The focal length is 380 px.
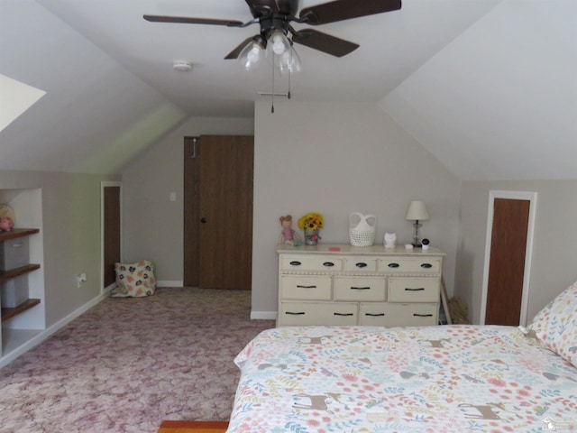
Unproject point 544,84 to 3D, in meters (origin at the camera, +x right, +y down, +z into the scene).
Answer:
(1.27, -0.65, 1.90)

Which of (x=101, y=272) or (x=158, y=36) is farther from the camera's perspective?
(x=101, y=272)

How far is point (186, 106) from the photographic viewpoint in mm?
4270

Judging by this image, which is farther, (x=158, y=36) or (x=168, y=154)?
(x=168, y=154)

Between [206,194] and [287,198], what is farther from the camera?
[206,194]

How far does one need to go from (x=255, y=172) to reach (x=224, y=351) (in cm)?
171

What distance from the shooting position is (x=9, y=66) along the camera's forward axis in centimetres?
198

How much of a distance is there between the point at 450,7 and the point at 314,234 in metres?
2.38

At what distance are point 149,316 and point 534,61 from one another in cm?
388

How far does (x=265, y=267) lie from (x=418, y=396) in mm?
2622

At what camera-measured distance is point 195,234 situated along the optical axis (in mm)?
5195

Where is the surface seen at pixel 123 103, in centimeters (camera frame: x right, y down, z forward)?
(-141, -97, 329)

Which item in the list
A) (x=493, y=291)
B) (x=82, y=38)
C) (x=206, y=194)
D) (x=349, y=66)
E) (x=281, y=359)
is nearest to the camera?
(x=281, y=359)

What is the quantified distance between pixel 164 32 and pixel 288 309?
2.40 metres

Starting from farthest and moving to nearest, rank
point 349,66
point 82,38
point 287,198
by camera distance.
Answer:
1. point 287,198
2. point 349,66
3. point 82,38

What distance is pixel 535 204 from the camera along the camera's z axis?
266 cm

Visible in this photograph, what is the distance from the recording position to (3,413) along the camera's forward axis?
90.7 inches

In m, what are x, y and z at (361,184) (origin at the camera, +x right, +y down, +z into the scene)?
(0.74, -0.33, 3.93)

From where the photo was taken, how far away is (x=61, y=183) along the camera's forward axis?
11.9 ft

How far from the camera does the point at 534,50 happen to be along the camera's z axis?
1789 millimetres

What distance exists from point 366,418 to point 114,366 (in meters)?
2.32

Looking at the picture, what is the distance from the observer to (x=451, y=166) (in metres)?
3.78

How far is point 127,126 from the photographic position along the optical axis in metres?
3.78
